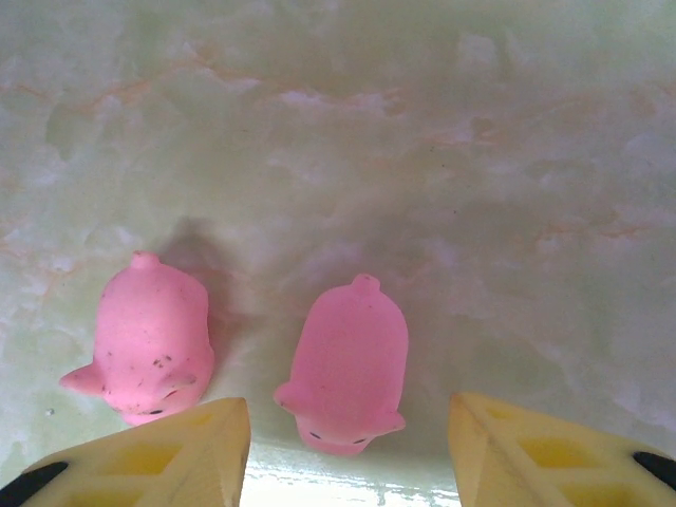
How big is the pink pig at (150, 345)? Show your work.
Real size ≈ 4.0 cm
Opposite edges: (114, 409), (190, 276)
Size in pixels = √((190 - 114)² + (409 - 276)²) = 153 px
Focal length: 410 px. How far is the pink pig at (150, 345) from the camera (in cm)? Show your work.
Distance from the camera = focal length × real size / size in pixels = 410 × 4.0 / 153 = 10.7 cm
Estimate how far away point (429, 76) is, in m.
0.134
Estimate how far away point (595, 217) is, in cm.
12.6
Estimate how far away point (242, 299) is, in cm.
13.2
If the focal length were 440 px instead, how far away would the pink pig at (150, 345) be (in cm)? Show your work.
Distance from the camera = focal length × real size / size in pixels = 440 × 4.0 / 153 = 11.5 cm
